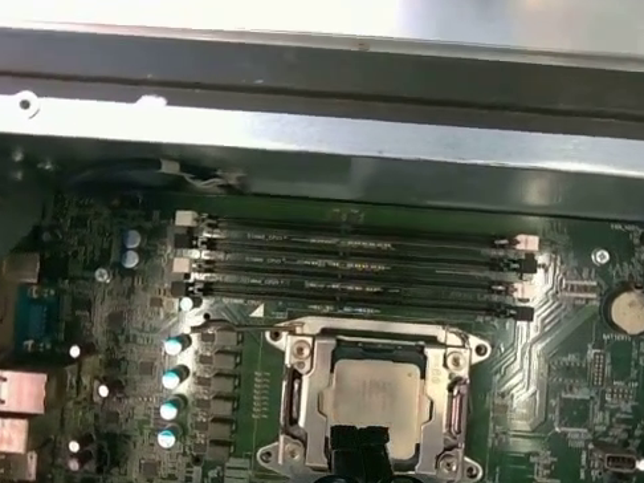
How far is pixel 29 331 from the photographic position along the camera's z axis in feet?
0.765

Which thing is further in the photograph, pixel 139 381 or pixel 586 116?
pixel 139 381

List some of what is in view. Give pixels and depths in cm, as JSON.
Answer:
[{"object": "coin battery", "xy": [628, 311], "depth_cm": 23.2}, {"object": "cpu cover", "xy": [305, 393], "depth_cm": 23.3}]

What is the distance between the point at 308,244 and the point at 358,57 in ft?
0.499

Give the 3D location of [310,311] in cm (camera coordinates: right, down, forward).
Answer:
(-0.5, 3.2, 24.0)

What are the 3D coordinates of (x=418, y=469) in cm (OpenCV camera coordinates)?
(4.2, 10.0, 23.0)

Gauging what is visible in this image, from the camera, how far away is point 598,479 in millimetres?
235

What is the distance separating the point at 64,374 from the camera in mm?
228

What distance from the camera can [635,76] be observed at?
0.092 metres

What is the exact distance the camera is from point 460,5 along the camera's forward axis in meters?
0.270

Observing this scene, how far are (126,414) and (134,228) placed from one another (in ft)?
0.280

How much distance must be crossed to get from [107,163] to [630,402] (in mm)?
245

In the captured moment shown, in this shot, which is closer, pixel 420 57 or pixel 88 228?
pixel 420 57

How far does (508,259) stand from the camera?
23.1cm

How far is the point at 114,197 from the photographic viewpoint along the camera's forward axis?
24.4 centimetres

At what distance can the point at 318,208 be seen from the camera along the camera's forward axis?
0.241m

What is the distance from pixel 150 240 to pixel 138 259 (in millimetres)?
12

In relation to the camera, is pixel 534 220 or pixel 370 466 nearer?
pixel 370 466
